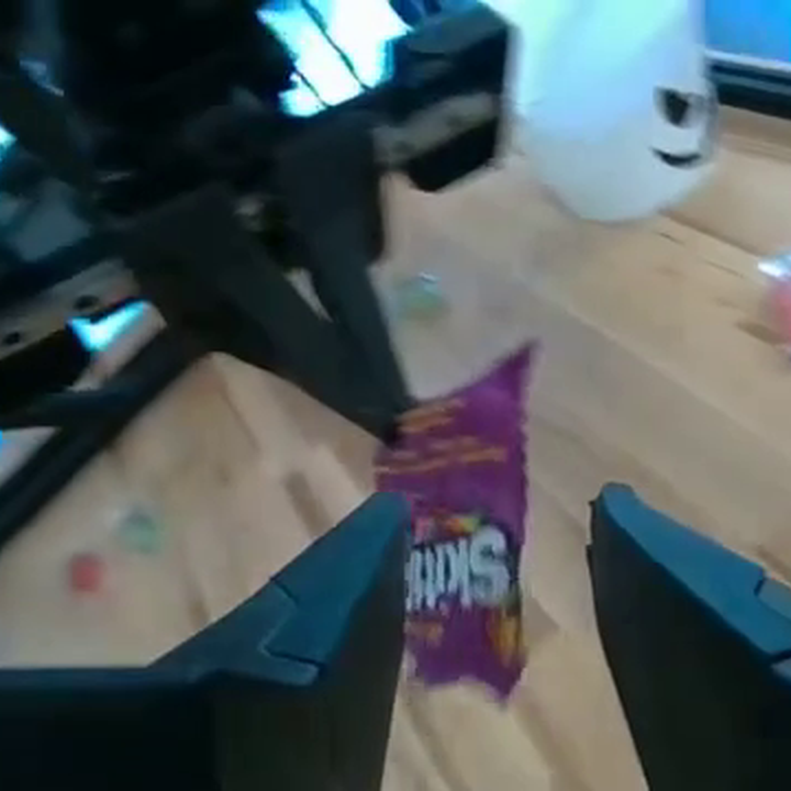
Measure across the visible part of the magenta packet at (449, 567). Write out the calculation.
Actual size: about 6.2 cm
Edges: (446, 682), (455, 393)
Apparent size = sqrt((455 - 446)^2 + (682 - 393)^2) = 289 px
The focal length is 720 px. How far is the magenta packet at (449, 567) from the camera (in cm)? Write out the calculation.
Depth = focal length * actual size / apparent size = 720 * 6.2 / 289 = 15.4 cm
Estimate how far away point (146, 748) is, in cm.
3.6
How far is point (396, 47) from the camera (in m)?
0.199
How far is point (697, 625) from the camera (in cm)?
6.9
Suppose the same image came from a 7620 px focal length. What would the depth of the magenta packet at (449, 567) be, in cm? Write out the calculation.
Depth = focal length * actual size / apparent size = 7620 * 6.2 / 289 = 163.5 cm
